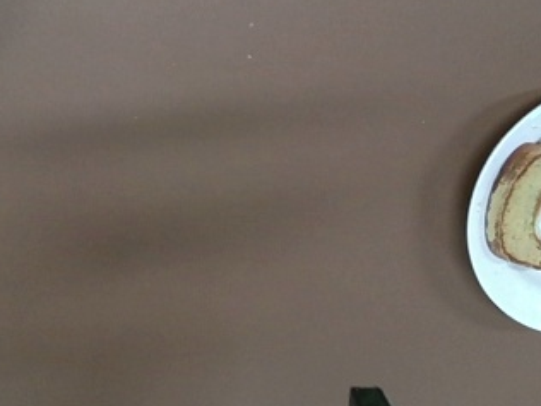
> From the camera's point of view, which is nearer: pixel (65, 117) or pixel (367, 285)?
pixel (65, 117)
> From the camera's point of view, which is nearer: pixel (321, 338) or pixel (124, 141)?
pixel (124, 141)
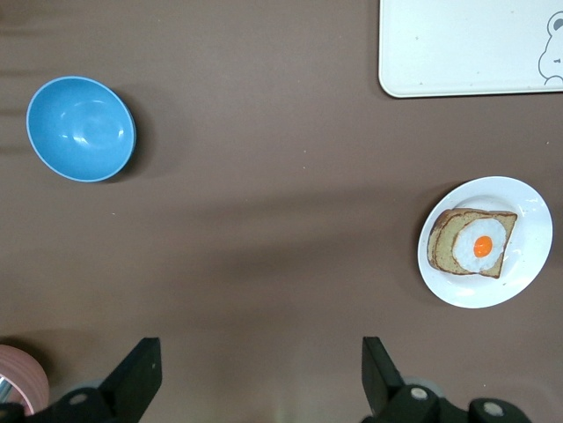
> From the camera's point of view, which is nearer: pixel (456, 337) or pixel (205, 193)?
pixel (205, 193)
> From the camera's point of view, which is nearer: pixel (134, 129) or pixel (366, 221)?
pixel (134, 129)
